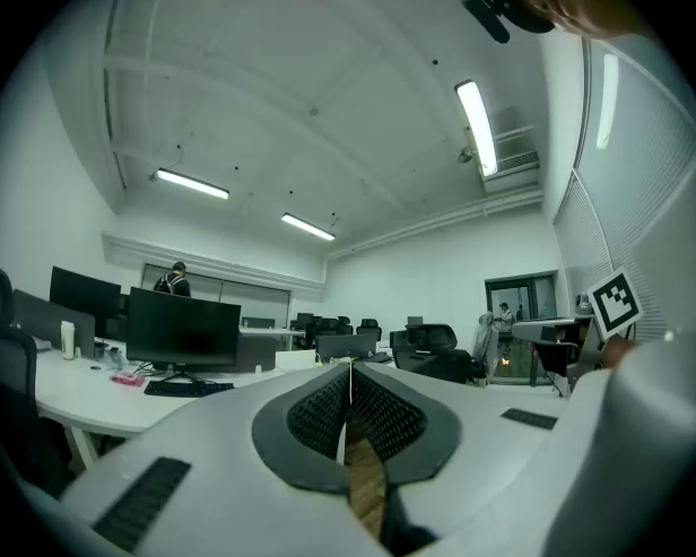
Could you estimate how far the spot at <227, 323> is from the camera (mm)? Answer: ~830 millimeters.
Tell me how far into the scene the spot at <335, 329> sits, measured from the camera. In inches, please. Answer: ~97.3 inches.
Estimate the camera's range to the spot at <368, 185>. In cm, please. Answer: ~280.8 centimeters.
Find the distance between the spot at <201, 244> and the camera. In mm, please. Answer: ~2937 millimeters.
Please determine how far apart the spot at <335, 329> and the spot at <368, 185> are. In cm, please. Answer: ~250.5 centimeters.
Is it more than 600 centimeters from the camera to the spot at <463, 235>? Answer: No.
